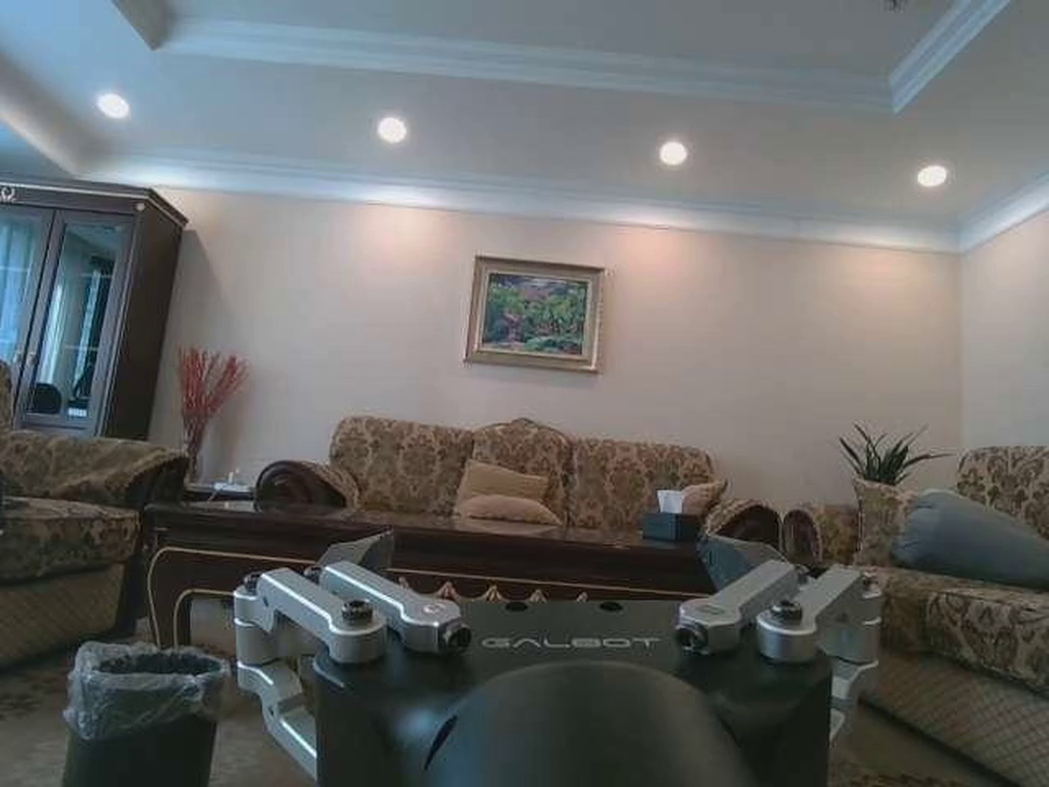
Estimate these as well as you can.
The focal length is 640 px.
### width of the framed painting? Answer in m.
0.77 metres, roughly.

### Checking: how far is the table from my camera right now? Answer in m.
It's about 1.55 metres away.

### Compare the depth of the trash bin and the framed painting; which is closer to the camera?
The trash bin is closer to the camera.

